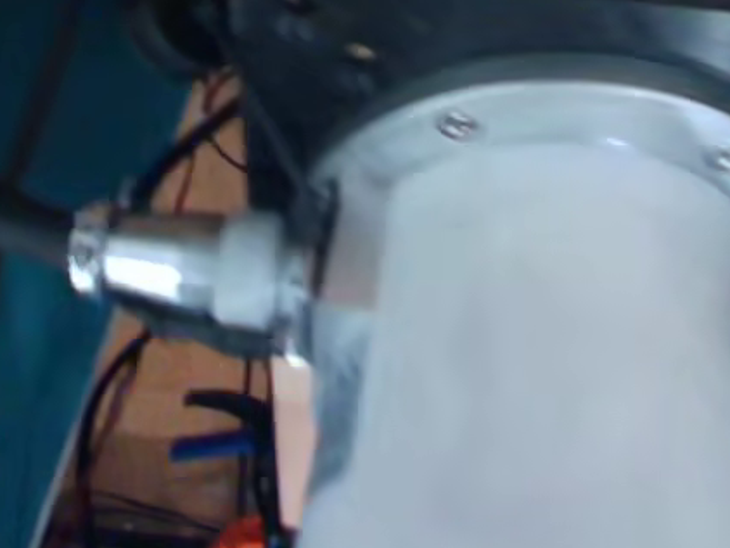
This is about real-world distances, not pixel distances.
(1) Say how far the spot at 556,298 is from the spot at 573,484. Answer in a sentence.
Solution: That's roughly 3.5 centimetres.
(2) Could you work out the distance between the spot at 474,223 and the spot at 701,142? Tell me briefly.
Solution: About 4.8 centimetres.
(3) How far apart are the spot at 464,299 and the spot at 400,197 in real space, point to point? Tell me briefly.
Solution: roughly 3.6 centimetres
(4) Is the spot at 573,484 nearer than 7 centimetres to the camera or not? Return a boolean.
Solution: False
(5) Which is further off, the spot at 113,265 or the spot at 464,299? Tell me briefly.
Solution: Looks like the spot at 113,265.
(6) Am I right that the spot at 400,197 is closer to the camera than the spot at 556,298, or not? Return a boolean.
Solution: False
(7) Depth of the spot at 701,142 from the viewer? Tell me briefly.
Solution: Depth: 20.3 centimetres.
